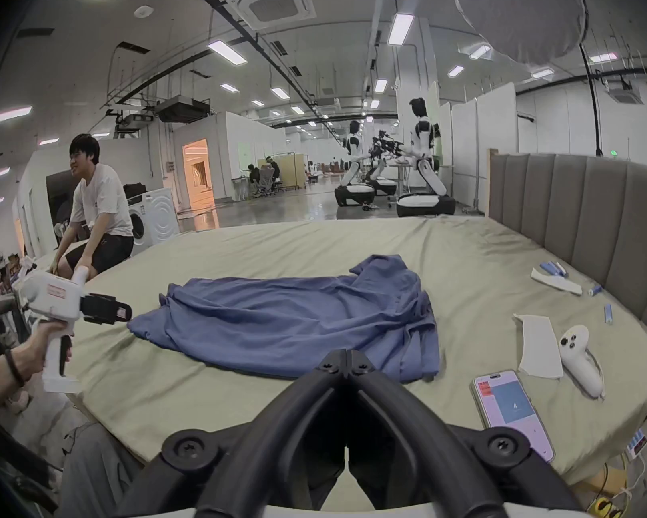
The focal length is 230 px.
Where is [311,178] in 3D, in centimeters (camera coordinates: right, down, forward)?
(-44.2, -266.9, 729.9)

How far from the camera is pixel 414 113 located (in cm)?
219.1

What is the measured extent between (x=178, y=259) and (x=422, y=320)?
933 mm

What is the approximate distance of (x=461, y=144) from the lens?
307.1 centimetres

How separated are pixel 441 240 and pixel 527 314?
0.452 metres

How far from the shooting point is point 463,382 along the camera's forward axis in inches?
9.26

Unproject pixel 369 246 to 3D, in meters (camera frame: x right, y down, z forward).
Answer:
(0.154, -0.041, 0.746)

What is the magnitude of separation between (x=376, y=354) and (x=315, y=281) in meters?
0.257

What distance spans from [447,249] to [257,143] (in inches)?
316.08

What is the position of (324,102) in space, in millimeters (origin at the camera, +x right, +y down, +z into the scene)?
(-67, -5506, 6810)

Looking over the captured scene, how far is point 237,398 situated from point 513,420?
35.0 cm

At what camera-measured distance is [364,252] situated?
694 millimetres

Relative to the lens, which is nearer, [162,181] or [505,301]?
[505,301]

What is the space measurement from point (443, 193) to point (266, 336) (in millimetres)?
2695

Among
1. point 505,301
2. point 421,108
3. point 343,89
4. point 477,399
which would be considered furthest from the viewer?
point 343,89

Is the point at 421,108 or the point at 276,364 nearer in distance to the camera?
the point at 276,364

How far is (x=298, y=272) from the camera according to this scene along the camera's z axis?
61.3 cm

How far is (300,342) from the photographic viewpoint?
0.344 metres

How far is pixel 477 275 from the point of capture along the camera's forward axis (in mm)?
481

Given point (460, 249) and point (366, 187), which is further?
point (366, 187)

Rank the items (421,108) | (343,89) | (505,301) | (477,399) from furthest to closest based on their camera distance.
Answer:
(343,89) → (421,108) → (505,301) → (477,399)

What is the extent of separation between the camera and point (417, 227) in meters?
0.913

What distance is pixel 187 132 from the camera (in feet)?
20.122
